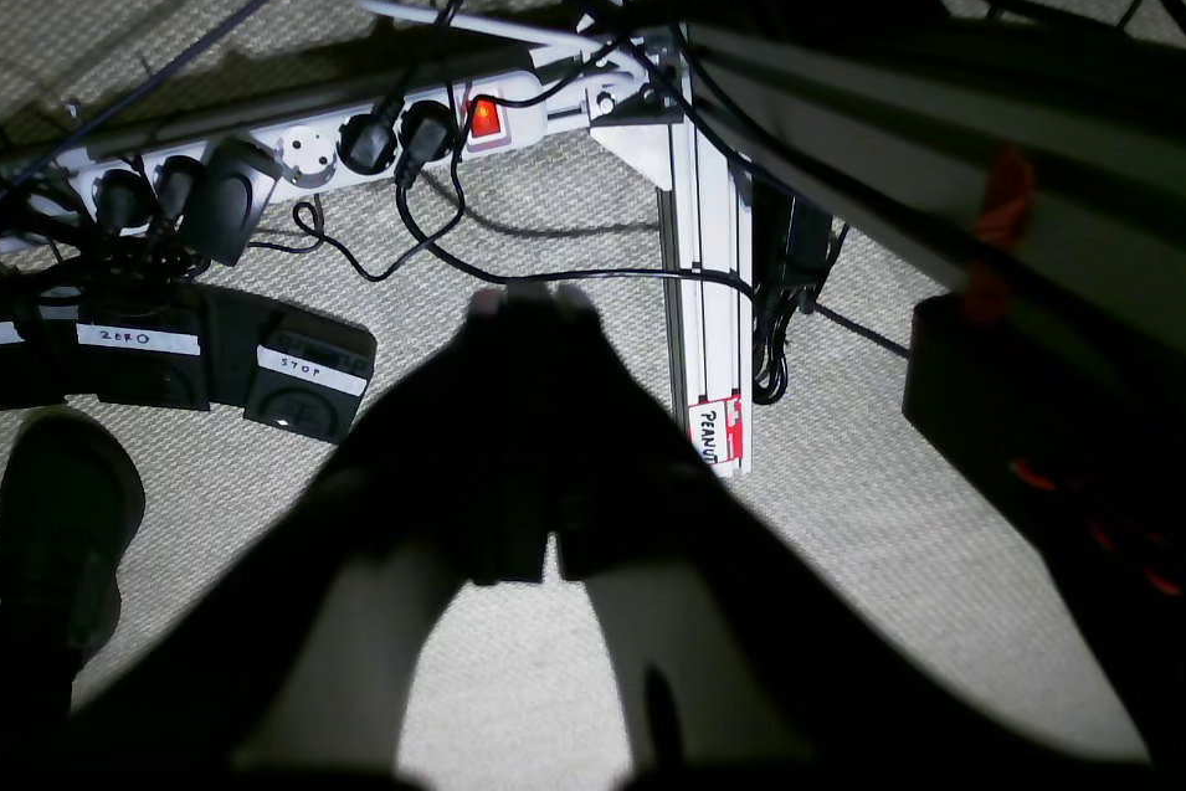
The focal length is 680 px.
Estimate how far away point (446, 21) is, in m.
0.418
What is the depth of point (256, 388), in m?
0.539
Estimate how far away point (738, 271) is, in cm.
50.4
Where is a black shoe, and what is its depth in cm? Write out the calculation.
Pixel: (46, 612)
Opposite edges: (26, 659), (98, 426)
Span in the image = √((98 − 26)² + (659 − 426)²) = 244 px
Actual span ≈ 19.2 cm
Depth = focal length × actual span / span in the image = 680 × 19.2 / 244 = 53.5 cm
